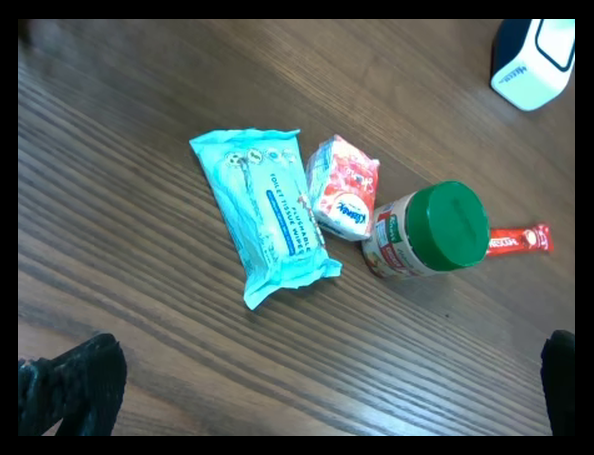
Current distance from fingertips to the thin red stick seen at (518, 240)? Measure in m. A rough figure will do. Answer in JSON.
{"value_m": 0.42}
